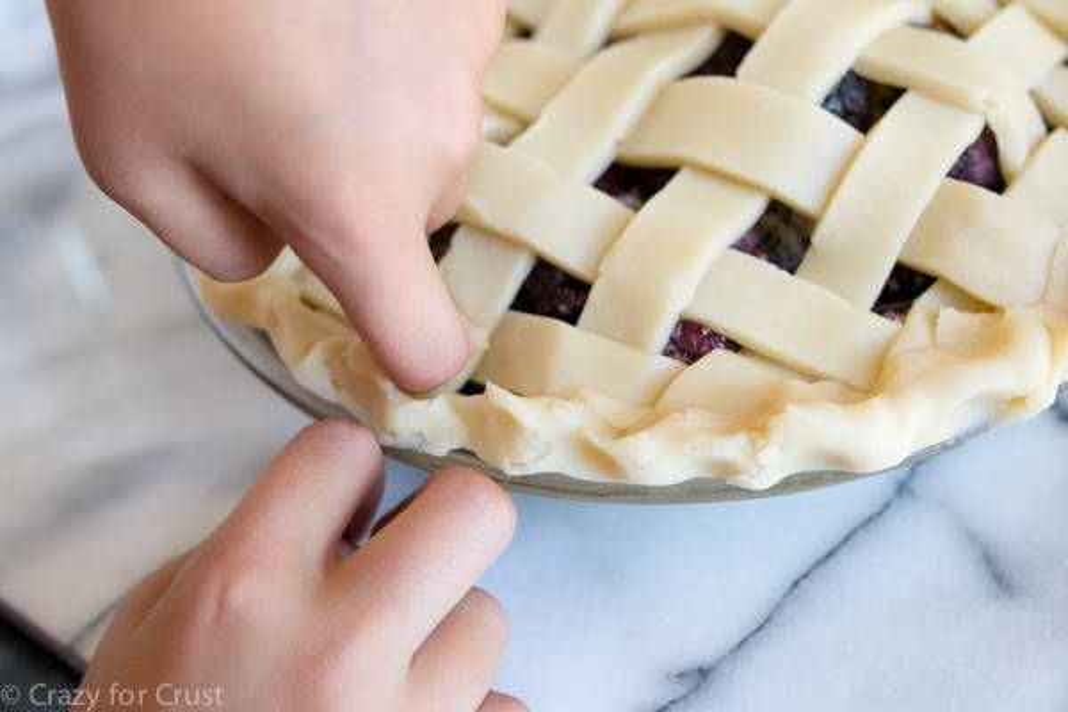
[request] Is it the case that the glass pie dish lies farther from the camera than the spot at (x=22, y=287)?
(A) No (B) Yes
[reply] A
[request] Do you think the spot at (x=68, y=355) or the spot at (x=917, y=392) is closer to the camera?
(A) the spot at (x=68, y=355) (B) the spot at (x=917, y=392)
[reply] B
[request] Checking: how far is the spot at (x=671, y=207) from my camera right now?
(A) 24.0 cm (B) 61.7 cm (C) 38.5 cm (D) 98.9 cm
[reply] C
